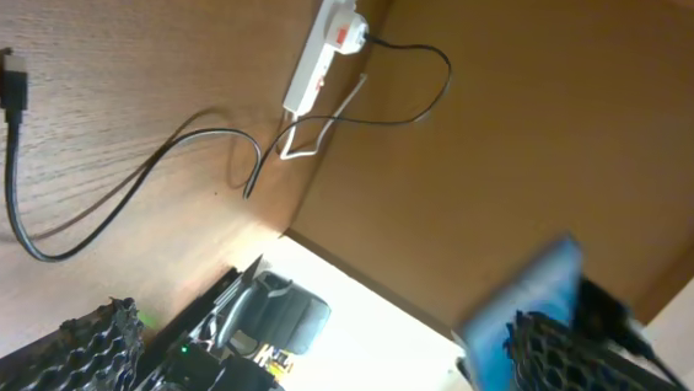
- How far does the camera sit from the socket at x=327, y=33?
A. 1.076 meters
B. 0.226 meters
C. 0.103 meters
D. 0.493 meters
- D
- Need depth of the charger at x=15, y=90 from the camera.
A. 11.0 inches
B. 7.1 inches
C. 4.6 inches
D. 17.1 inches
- B
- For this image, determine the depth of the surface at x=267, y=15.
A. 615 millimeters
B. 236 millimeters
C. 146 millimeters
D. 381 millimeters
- D
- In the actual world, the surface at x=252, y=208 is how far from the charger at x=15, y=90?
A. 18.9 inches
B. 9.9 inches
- A
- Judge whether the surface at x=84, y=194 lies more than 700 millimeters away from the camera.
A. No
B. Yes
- A
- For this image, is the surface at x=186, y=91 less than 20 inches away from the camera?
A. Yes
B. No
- A
